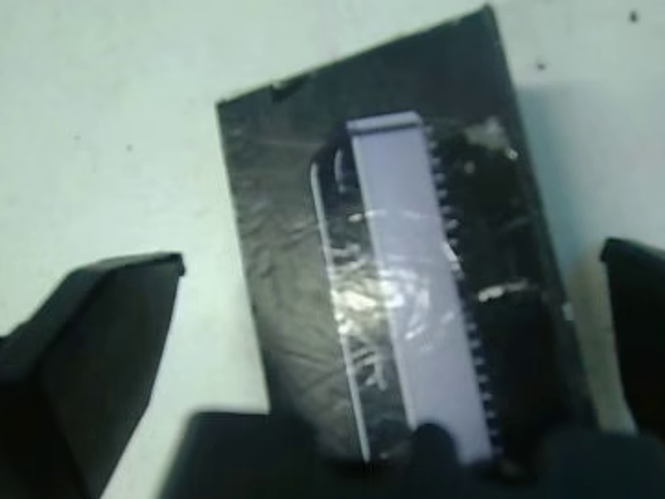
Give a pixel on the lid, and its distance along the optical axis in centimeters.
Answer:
[404, 293], 8.1 centimeters

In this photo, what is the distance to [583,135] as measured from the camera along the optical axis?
100mm

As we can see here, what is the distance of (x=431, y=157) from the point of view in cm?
8.4

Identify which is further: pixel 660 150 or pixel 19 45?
pixel 19 45

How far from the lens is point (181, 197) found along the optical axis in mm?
119

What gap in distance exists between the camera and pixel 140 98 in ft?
0.407

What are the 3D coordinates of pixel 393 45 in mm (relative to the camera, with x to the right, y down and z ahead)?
(10, -31, 88)

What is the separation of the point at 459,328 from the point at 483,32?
0.044 meters

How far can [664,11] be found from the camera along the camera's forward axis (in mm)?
100

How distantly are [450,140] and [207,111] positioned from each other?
58 mm

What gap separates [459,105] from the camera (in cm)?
8.4

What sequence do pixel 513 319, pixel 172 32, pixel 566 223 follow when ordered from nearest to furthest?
pixel 513 319, pixel 566 223, pixel 172 32

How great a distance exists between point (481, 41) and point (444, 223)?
28mm

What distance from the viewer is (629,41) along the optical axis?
0.100 metres

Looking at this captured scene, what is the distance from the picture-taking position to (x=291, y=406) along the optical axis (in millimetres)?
84

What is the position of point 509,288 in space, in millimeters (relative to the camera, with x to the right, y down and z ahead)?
(26, 6, 77)

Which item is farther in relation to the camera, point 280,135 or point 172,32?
point 172,32
